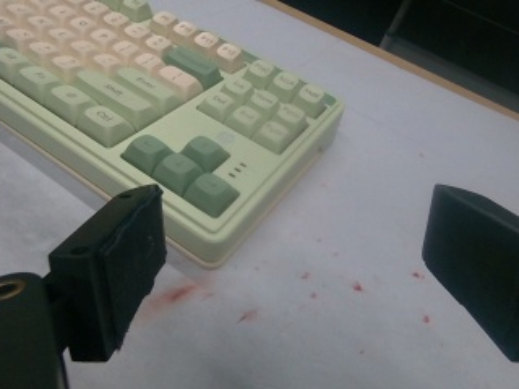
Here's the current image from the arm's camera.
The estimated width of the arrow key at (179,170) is 0.7 in.
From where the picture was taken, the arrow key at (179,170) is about 6.3 in away.
